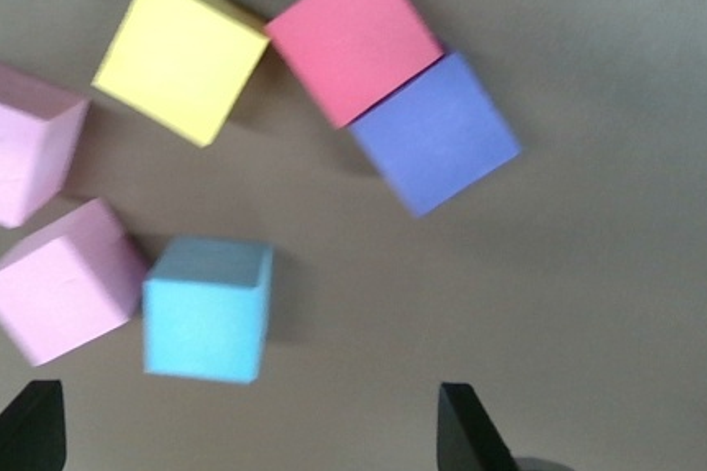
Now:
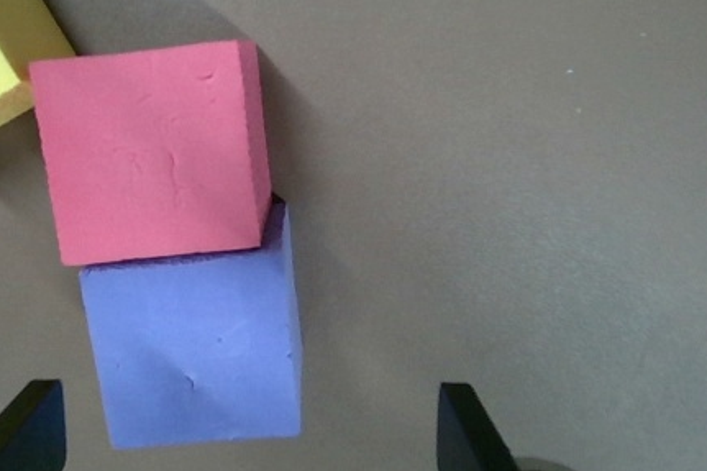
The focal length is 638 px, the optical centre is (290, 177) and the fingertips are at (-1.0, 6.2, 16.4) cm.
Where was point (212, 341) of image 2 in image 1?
[443, 123]
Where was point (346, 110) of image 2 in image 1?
out of view
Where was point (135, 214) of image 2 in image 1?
[365, 76]
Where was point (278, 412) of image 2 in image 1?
[503, 145]
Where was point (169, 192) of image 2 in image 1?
[378, 53]
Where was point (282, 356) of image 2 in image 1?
[487, 111]
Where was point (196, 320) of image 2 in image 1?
[428, 117]
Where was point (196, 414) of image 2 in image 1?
[455, 171]
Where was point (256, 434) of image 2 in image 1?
[498, 163]
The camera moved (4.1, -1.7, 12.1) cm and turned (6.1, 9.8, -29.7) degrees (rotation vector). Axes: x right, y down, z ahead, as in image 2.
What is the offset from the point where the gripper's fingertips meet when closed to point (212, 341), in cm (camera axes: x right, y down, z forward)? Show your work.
In image 1: (443, 123)
Lens distortion: small
With the camera's turn undone = (443, 123) rotated by (-6.1, -9.8, 29.7) degrees = (325, 242)
Disparity in x = 325 − 212 = 113 px
Pixels from centre = 325 − 290 = 35 px
Depth = (focal length × move right − pixels from centre × move ahead) / disparity = (638 × 4.1 − 35 × 12.1) / 113 = (2615.8 − 423.5) / 113 = 2192.3 / 113 = 19.4 cm
Right of the camera = (x − centre x) × depth / focal length = (212 − 290) × 19.4 / 638 = -2.4 cm
Down from the camera = (y − centre y) × depth / focal length = (341 − 177) × 19.4 / 638 = 5.0 cm
From the fingertips = (right, down, depth) − fingertips = (-2.4, 5.0, 19.4) − (-1.0, 6.2, 16.4) = (-1.4, -1.2, 3.0) cm
Between the fingers? no
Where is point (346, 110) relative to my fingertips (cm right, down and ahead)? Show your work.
In image 1: out of view, so can't triangulate
Depth by eye ≈ 23.5 cm
Right of the camera = (x − centre x) × depth / focal length = (346 − 290) × 23.5 / 638 = 2.1 cm
Down from the camera = (y − centre y) × depth / focal length = (110 − 177) × 23.5 / 638 = -2.5 cm
From the fingertips = (right, down, depth) − fingertips = (2.1, -2.5, 23.5) − (-1.0, 6.2, 16.4) = (3.1, -8.7, 7.1) cm
Between the fingers? no
